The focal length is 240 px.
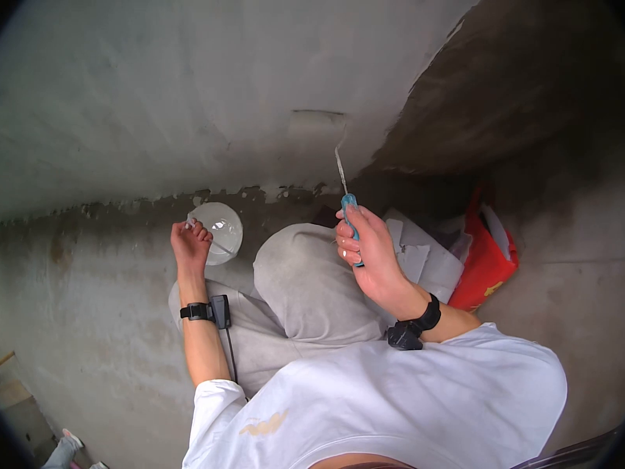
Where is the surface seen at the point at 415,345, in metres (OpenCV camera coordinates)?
(0.160, 0.175, 0.320)

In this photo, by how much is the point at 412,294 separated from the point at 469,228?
643 mm

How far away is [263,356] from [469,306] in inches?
30.80

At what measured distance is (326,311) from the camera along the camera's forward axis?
0.40 metres

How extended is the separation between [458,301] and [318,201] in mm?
688

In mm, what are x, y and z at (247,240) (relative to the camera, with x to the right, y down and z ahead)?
(-257, 25, 932)

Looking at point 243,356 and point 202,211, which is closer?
point 243,356

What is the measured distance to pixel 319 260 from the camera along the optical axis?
1.336ft

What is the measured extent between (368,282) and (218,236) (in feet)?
1.94

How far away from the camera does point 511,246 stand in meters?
0.61

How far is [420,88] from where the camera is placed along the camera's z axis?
34.4 cm

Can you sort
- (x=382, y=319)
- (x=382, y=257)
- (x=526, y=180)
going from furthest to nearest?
(x=526, y=180)
(x=382, y=319)
(x=382, y=257)

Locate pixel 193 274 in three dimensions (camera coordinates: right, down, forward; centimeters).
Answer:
(-25.5, 8.7, 46.6)

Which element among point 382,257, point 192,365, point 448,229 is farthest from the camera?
point 448,229

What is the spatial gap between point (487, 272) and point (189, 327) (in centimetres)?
89.0

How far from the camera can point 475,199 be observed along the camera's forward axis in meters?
0.79

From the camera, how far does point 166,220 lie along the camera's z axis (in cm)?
85.8

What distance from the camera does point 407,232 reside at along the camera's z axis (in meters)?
0.83

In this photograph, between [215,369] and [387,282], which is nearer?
[387,282]

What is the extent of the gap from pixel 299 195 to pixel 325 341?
23.43 inches

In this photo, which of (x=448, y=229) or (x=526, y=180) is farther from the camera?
(x=448, y=229)

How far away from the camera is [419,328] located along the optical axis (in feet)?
1.06

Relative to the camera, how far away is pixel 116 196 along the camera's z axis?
0.78 m
